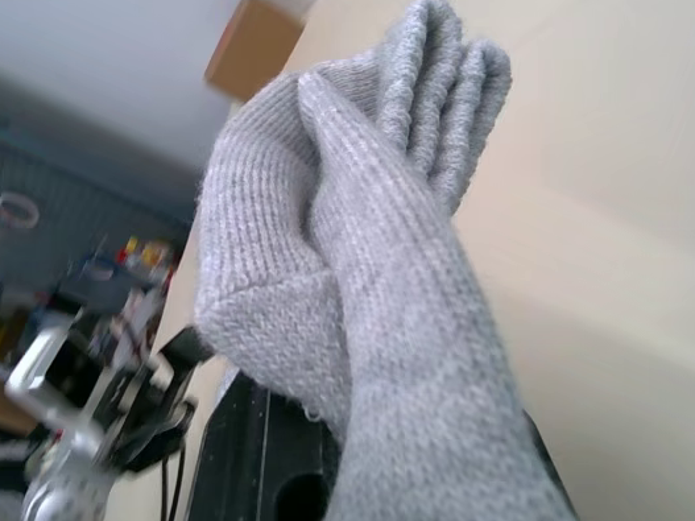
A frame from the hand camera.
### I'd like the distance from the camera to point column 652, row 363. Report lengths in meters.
0.195 meters.

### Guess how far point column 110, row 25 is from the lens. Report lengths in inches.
32.7 inches.

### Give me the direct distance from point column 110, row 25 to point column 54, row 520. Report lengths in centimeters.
76.9 centimeters.

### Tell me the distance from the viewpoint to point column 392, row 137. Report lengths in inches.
3.2 inches.

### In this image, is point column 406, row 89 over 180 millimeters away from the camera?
No.

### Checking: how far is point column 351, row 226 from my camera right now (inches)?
2.5 inches.

